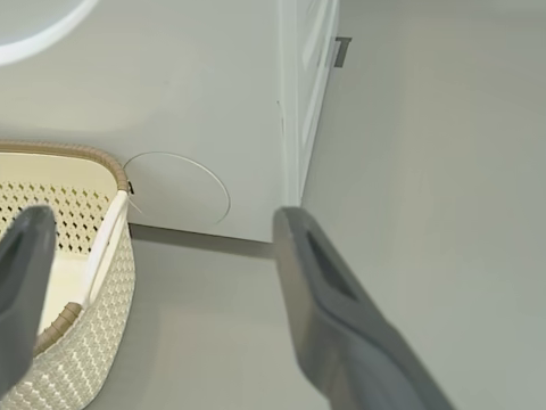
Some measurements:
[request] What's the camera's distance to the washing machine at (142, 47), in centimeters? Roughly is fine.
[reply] 39 centimeters
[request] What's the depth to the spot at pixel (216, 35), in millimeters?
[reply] 374 millimeters
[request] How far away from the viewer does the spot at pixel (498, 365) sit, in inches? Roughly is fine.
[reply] 19 inches
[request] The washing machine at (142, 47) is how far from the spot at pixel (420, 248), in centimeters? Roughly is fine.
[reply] 33 centimeters
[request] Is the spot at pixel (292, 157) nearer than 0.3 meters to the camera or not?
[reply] nope
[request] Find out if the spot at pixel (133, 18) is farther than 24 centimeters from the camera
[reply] yep
